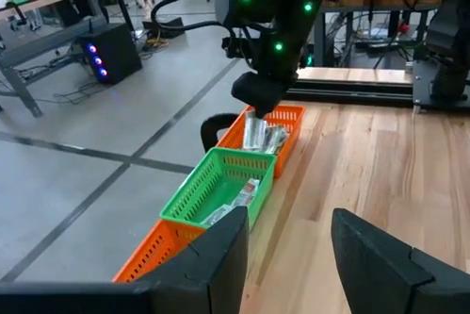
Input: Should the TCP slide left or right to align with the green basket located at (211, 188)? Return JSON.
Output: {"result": "left"}
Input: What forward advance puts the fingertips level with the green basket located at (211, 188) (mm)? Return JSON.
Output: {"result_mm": 346}
